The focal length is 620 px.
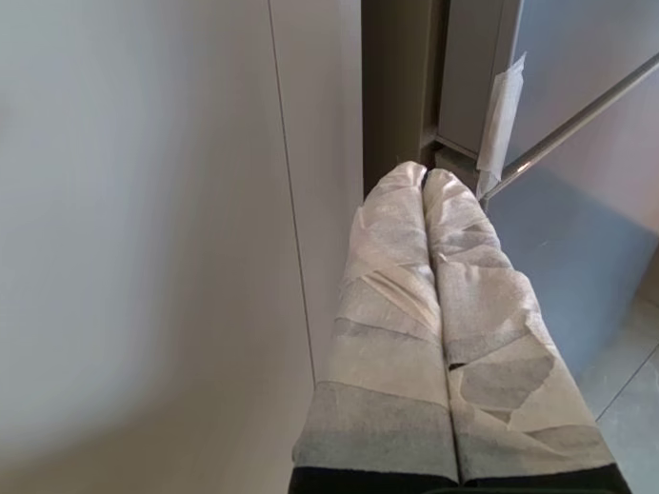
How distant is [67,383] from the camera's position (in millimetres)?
337

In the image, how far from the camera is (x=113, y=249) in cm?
31.0

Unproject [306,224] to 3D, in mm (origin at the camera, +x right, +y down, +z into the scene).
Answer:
(-16, -16, 425)

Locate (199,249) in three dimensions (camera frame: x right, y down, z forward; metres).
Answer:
(-0.073, 0.001, 0.356)

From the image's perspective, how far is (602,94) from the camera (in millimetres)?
487

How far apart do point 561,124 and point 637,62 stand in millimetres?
114

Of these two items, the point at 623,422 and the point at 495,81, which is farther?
the point at 623,422

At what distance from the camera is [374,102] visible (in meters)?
0.419

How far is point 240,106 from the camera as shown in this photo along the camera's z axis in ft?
1.056

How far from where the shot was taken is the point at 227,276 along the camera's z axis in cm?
38.8

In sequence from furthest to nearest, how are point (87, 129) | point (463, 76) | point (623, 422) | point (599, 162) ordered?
1. point (623, 422)
2. point (599, 162)
3. point (463, 76)
4. point (87, 129)

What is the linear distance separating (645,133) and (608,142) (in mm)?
103

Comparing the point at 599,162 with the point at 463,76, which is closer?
the point at 463,76

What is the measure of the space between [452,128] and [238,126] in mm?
149

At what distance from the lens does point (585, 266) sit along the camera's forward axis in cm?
70.6

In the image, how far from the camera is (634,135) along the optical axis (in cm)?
58.3

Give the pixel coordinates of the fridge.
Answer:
(615, 65)

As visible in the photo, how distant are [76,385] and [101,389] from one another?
0.019 m

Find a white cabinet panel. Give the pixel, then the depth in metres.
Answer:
(42, 158), 0.260 metres
